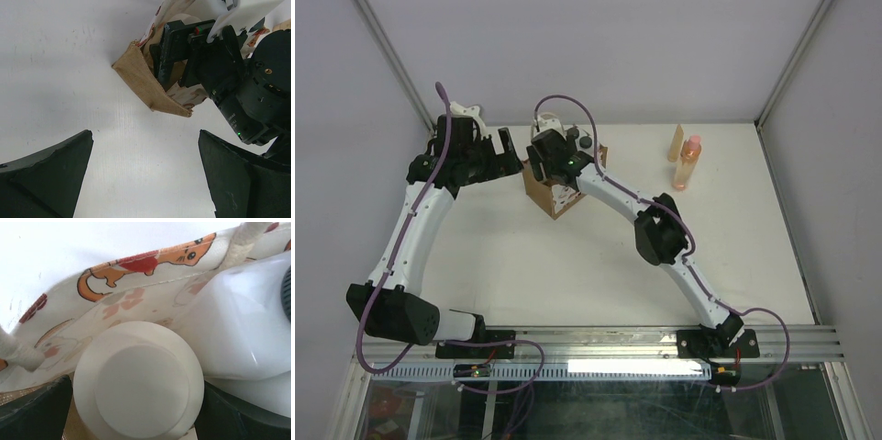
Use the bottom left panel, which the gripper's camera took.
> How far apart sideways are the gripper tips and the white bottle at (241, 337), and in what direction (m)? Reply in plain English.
To line the gripper up with the white bottle at (241, 337), it needs to move 0.04 metres to the right.
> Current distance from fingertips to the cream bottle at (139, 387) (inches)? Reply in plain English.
The cream bottle at (139, 387) is located 2 inches from the end effector's fingertips.
